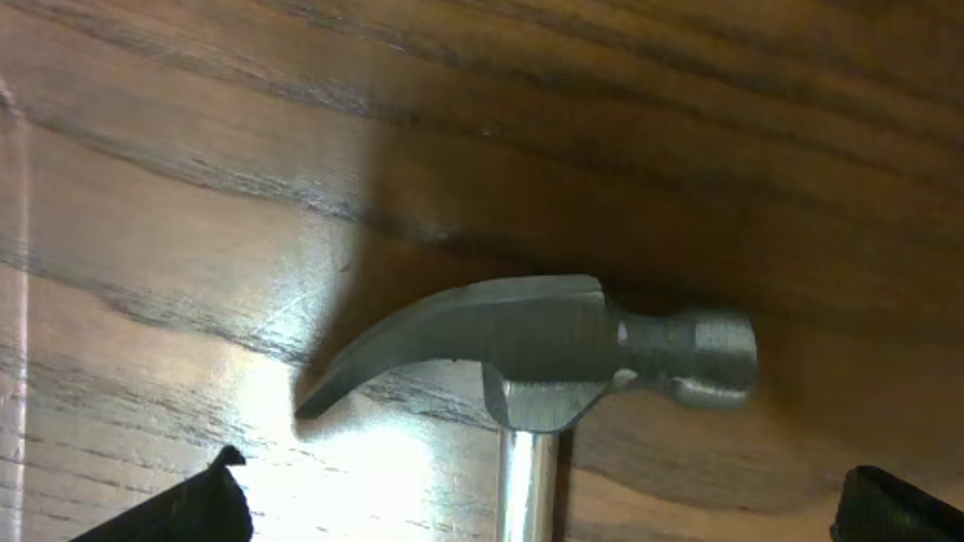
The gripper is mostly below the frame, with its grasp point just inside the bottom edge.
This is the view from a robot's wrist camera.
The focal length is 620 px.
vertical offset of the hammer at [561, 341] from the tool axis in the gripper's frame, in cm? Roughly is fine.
It's 3 cm up in the gripper's frame.
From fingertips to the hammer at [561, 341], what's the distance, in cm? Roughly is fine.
That's about 3 cm.
